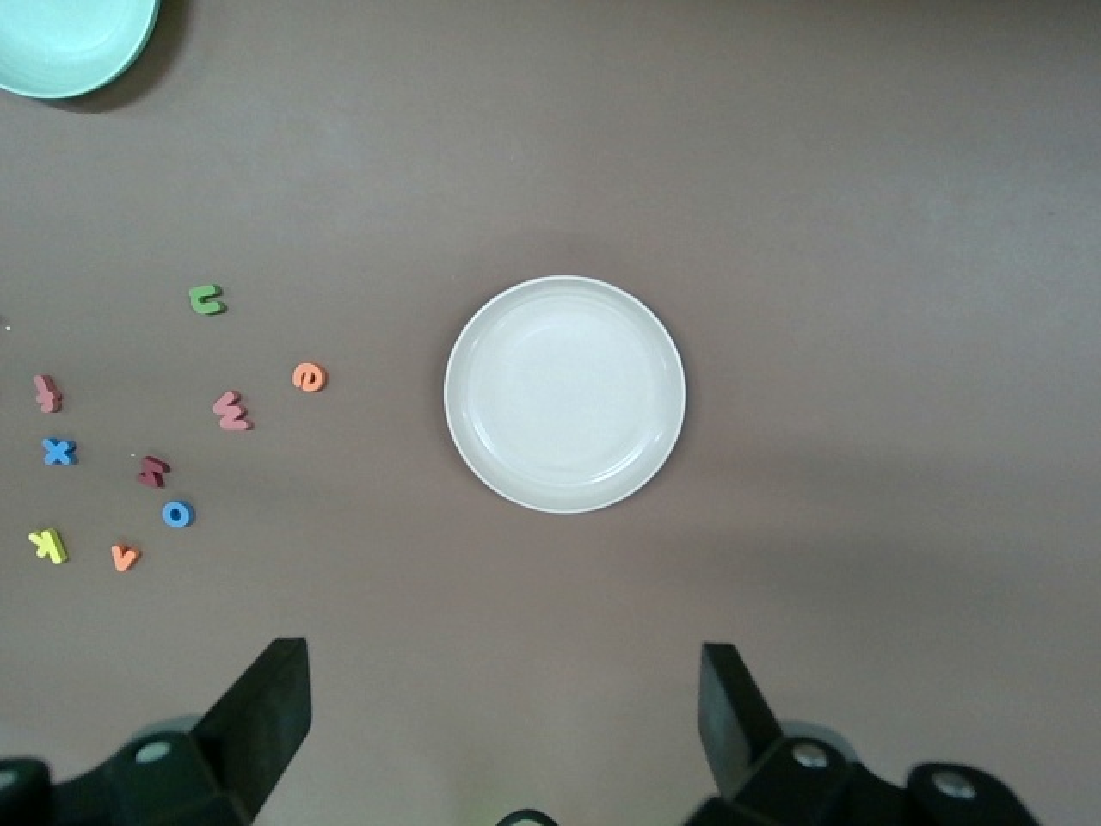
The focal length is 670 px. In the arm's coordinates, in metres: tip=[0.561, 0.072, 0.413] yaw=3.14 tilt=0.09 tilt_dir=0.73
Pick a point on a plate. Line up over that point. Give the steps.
Plate: at (563, 382)
Going straight down, the gripper lands at: (569, 401)
Gap right in the picture ≈ -0.006 m
Gap up in the picture ≈ 0.016 m
Picture right, in the arm's axes = (cos(yaw), sin(yaw)) = (cos(3.14), sin(3.14)) = (-1.000, 0.002)
Picture up, in the arm's axes = (-sin(yaw), cos(yaw)) = (-0.002, -1.000)
Move = gap right × picture right + gap up × picture up = -0.006 × (-1.000, 0.002) + 0.016 × (-0.002, -1.000) = (0.006, -0.016) m
New position = tip + move = (0.561, 0.072) + (0.006, -0.016) = (0.567, 0.056) m
Distance to move = √(0.006² + (-0.016)²) = 0.017 m
Lined up before moving (within 0.02 m)? 0.017 < 0.02, so yes
